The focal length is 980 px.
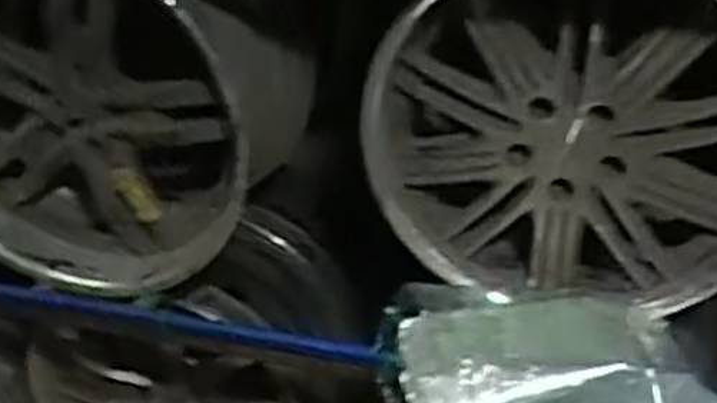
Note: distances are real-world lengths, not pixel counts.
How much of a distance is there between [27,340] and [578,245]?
110.3cm

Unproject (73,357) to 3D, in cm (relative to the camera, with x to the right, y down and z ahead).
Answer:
(-52.9, 29.1, 179.0)

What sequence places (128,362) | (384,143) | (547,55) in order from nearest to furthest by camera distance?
(547,55)
(384,143)
(128,362)

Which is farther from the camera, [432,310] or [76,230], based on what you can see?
[76,230]

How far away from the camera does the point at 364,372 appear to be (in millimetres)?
1225

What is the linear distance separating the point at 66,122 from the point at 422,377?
628 mm

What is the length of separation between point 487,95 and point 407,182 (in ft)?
0.54

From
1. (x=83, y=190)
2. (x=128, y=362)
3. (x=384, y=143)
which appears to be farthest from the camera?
(x=128, y=362)

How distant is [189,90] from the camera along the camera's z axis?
4.236 feet

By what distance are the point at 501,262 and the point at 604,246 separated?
138mm

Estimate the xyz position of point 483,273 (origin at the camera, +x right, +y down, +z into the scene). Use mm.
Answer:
(175, 102, 1394)

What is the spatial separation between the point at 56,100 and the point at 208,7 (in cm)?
25.3

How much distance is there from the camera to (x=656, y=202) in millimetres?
1263

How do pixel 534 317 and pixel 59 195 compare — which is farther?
pixel 59 195

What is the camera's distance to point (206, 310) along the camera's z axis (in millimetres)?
1642

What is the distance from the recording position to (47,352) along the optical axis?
5.908 feet

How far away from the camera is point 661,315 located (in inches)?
50.25

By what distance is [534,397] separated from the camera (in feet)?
3.72

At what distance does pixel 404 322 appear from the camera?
1.22 m

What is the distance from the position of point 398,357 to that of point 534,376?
171mm

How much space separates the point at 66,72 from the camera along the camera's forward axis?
4.435ft

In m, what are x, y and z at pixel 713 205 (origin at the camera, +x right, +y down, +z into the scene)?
(0.441, 0.005, 1.254)

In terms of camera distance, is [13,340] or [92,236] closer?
[92,236]
